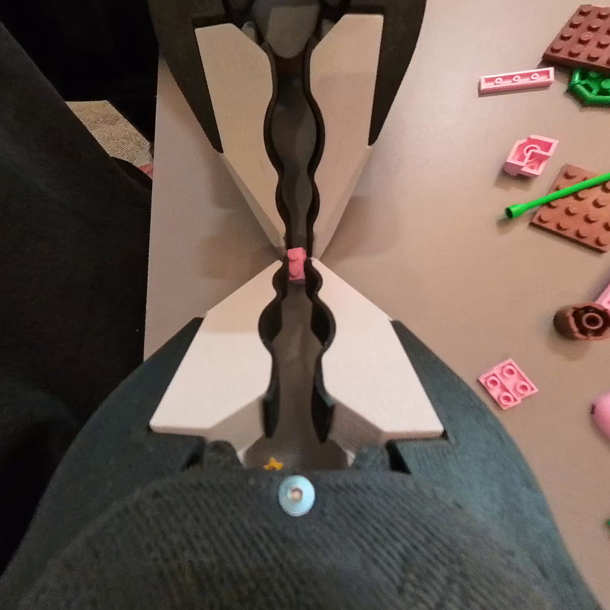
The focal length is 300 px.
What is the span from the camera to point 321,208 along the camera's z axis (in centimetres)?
13.4

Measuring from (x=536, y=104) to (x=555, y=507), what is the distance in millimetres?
187

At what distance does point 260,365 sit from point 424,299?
0.341ft

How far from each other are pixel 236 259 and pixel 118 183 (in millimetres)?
107

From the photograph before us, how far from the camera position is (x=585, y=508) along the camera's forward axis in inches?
5.19

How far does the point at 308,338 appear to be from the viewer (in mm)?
163

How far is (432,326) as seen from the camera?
0.150 m

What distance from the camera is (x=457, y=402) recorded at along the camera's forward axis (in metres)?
0.072

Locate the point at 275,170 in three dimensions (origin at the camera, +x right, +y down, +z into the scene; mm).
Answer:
(-13, -58, 125)

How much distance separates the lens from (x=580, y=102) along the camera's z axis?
0.474 ft

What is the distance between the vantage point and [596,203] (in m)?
0.136

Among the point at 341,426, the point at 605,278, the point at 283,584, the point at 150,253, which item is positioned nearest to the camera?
the point at 283,584

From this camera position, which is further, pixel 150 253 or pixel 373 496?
pixel 150 253

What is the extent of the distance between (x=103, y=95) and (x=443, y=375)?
14.79 inches

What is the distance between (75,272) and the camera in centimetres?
16.6

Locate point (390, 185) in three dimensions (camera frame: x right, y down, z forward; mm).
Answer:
(46, -66, 161)

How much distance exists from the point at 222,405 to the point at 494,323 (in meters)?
0.133

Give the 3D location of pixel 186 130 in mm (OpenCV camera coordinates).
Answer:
(-80, -117, 193)

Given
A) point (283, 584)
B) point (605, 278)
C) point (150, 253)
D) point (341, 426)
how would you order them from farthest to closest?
point (150, 253) → point (605, 278) → point (341, 426) → point (283, 584)

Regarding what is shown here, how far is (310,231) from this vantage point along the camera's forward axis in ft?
0.463

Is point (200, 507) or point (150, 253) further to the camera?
point (150, 253)

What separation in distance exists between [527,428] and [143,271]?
0.229m

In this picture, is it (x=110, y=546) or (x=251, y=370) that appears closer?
(x=110, y=546)
